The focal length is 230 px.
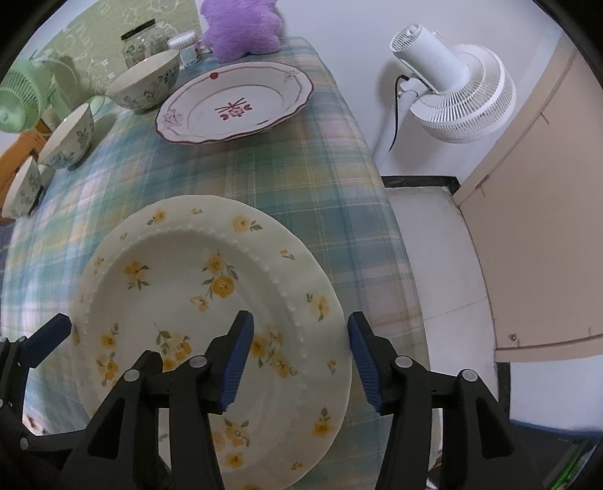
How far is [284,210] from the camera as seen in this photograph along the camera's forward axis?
18.0 centimetres

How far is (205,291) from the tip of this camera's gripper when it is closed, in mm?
65

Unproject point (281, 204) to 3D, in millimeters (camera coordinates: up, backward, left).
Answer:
(43, -182, 14)

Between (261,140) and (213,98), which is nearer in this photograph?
(261,140)

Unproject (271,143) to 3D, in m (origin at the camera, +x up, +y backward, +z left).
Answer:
(0.111, -0.205, 0.028)

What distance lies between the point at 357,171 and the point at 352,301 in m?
0.11

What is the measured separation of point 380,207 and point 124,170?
28.5cm

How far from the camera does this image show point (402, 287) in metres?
0.16

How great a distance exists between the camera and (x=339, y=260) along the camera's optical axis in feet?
0.55

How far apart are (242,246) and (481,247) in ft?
3.88

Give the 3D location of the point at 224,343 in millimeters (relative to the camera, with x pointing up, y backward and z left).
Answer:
(-35, -87, 31)

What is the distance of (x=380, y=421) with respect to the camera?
0.420 feet

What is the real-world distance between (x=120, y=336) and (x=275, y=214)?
0.16m

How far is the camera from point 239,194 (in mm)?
186

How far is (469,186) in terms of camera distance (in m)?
0.87

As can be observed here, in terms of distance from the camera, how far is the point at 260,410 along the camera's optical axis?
4.48 inches

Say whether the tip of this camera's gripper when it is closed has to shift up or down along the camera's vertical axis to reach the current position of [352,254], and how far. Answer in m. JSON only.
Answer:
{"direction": "up", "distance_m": 0.039}

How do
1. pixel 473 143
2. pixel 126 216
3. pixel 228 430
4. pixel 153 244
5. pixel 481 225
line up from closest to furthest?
1. pixel 228 430
2. pixel 153 244
3. pixel 126 216
4. pixel 473 143
5. pixel 481 225

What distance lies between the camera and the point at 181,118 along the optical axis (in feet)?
0.67

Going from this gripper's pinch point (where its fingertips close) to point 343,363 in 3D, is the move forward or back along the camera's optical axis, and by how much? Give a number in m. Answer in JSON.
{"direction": "back", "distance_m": 0.024}

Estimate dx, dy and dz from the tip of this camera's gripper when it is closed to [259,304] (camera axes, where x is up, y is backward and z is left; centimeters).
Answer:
(1.0, -0.4, 2.5)

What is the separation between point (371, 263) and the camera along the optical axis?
16.5 centimetres

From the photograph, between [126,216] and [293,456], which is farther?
[126,216]

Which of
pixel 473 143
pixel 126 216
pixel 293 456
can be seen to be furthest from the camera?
pixel 473 143

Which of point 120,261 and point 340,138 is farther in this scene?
point 340,138

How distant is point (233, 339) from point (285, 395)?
4.9 cm

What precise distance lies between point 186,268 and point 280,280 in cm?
7.0
